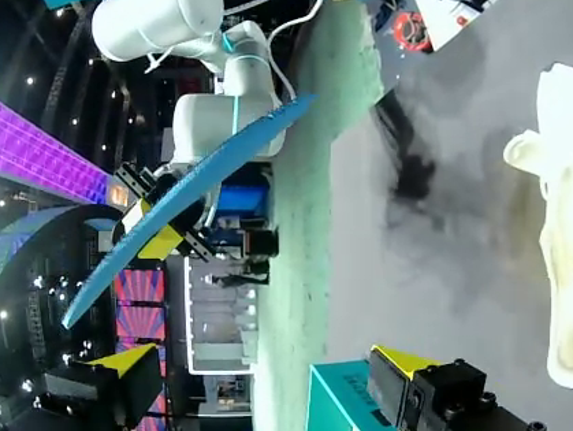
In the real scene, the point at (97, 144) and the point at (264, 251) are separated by 453.8 cm, point to point.
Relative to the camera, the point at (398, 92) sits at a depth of 54.6 cm.
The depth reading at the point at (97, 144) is 545.5 cm.
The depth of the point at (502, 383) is 24.9 cm.
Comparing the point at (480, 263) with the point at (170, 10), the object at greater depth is the point at (480, 263).
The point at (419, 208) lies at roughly 49.1 cm from the camera.
